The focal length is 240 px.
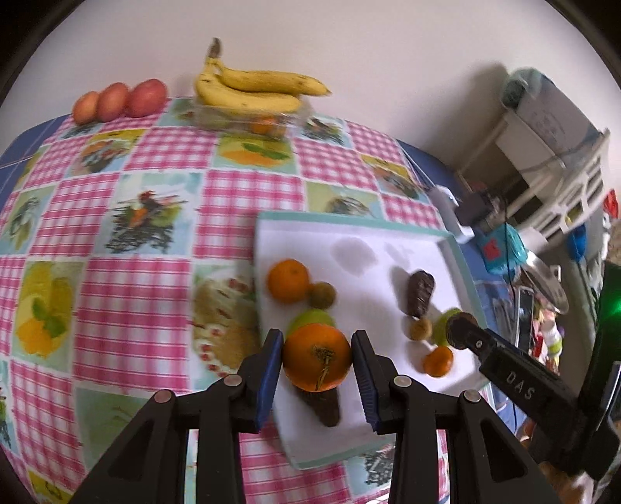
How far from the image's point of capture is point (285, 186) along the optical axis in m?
0.275

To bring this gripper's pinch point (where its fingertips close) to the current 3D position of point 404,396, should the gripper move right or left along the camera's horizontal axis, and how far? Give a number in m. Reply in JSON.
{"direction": "right", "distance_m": 0.030}

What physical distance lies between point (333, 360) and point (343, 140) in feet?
1.353

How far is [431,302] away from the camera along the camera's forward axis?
0.906 ft

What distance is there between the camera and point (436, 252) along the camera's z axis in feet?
1.073

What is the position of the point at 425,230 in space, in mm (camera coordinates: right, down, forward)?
(154, -60, 302)

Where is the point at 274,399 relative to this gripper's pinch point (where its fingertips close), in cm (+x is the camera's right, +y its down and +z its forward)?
(-3.2, 6.8, 4.2)

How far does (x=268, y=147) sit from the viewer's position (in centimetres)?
30.7

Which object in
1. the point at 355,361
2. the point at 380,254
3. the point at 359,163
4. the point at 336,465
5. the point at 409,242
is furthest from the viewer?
the point at 359,163

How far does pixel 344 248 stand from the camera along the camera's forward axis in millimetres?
267

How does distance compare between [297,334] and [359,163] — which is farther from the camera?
[359,163]

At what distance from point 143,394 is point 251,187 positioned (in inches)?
9.50

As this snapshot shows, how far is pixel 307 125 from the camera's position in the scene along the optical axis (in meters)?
0.383

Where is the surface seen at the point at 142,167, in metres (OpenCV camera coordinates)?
(-0.217, -0.133, 0.221)

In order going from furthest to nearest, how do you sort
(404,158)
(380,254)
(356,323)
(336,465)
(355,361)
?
(404,158)
(380,254)
(356,323)
(336,465)
(355,361)

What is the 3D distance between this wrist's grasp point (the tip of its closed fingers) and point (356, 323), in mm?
107

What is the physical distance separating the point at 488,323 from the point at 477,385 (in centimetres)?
11.9

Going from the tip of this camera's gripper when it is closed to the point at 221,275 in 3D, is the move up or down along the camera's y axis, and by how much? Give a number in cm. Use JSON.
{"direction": "up", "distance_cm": 3.3}

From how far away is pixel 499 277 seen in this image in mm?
386

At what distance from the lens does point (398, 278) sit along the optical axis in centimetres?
27.4

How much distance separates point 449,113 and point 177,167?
1.938ft

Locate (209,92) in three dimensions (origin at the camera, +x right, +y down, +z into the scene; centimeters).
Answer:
(-14.1, -24.3, 22.9)

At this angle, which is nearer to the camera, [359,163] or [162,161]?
[162,161]

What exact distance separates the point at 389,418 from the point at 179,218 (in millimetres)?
248

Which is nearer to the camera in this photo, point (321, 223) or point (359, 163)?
point (321, 223)

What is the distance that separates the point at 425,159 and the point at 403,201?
273 mm

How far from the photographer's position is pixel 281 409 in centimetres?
17.0
